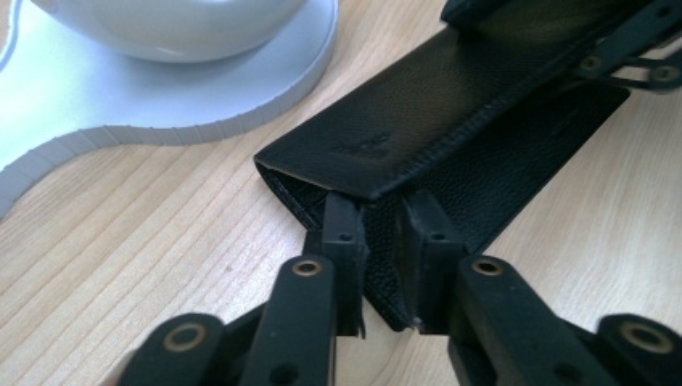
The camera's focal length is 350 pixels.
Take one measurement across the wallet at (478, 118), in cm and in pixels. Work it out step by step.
Real size ≈ 9.4 cm
Edge pixels: (417, 48), (540, 189)
Size in pixels = sqrt((540 - 417)^2 + (189 - 48)^2) = 187 px
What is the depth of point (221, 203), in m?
0.162
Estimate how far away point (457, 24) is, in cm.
17.1
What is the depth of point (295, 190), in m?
0.156
